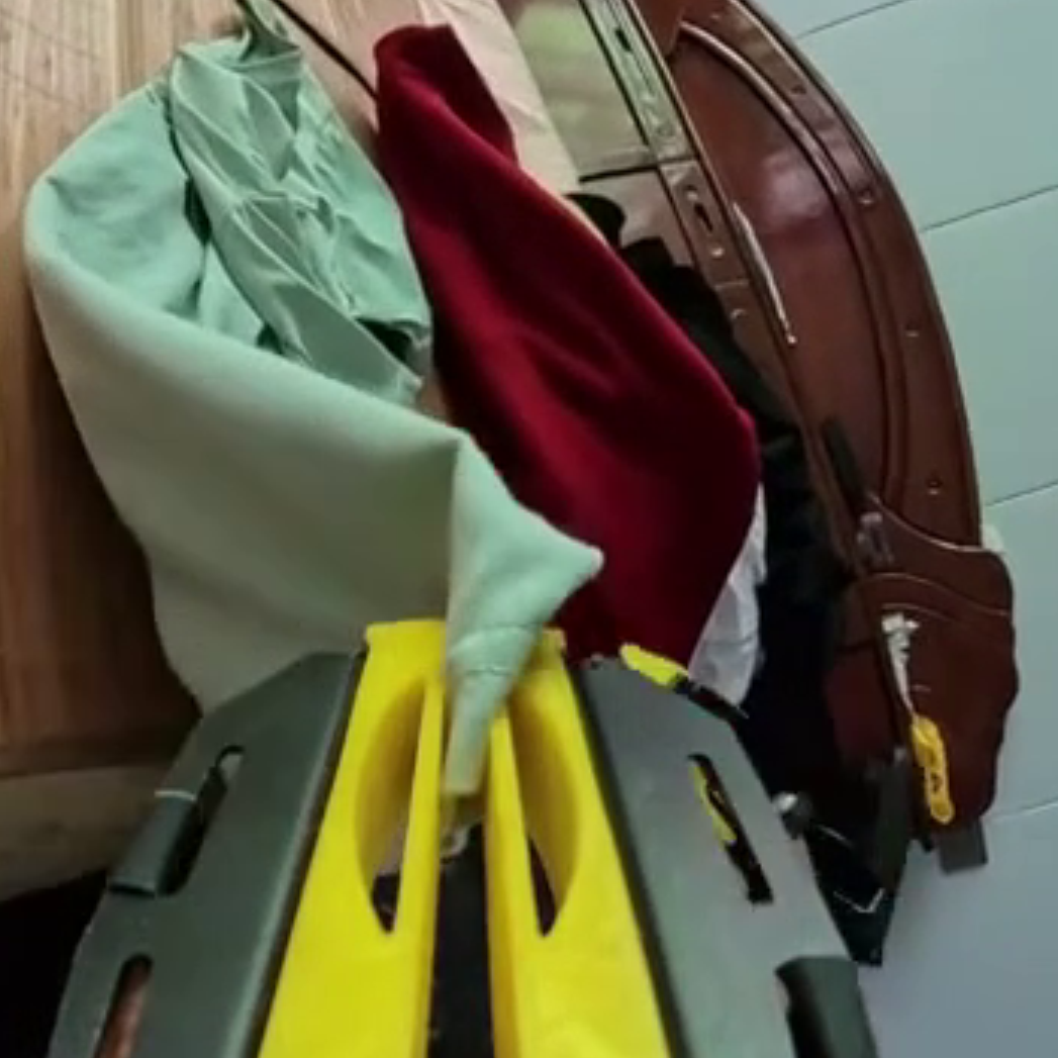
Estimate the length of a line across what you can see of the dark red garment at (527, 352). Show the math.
Physical size ~ 21.8 cm
Edges: (446, 393), (644, 294)
Size in the image = sqrt((644 - 446)**2 + (393 - 294)**2) = 221 px
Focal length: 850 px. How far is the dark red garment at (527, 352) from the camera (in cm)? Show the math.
Distance from the camera = focal length * physical size / size in the image = 850 * 21.8 / 221 = 83.8 cm
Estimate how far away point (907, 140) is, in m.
1.608
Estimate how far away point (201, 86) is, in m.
0.536
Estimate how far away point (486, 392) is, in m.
0.794
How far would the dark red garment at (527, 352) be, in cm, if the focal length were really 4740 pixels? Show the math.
Distance from the camera = focal length * physical size / size in the image = 4740 * 21.8 / 221 = 467.6 cm
